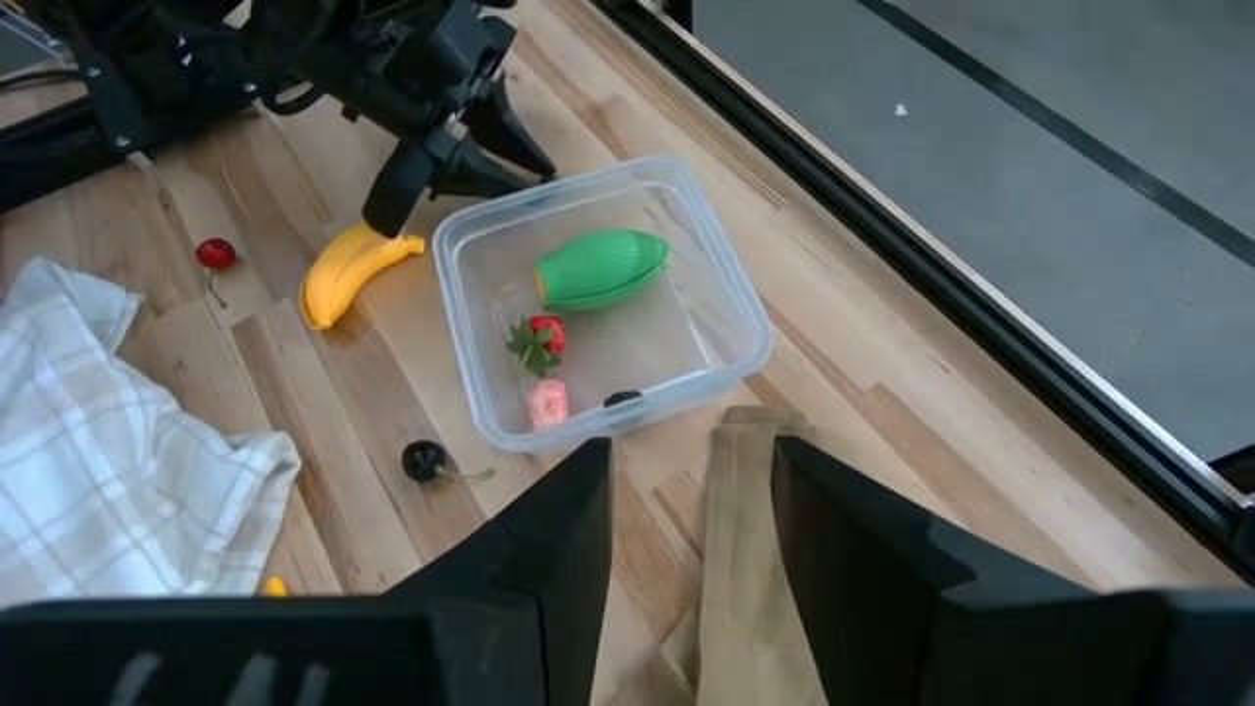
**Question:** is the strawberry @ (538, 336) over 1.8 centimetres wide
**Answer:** yes

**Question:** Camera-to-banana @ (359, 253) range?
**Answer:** 44.2 centimetres

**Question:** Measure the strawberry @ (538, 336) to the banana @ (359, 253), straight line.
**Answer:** 15.3 centimetres

